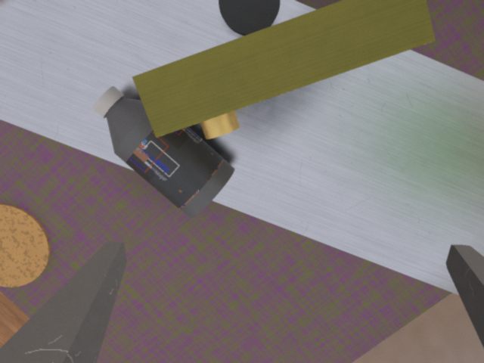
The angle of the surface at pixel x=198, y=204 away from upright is 75 degrees.
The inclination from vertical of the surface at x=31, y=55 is 90 degrees.
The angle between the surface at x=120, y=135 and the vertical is 50 degrees.
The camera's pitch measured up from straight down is 15 degrees.
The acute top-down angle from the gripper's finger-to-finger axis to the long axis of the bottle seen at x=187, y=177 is 43 degrees.
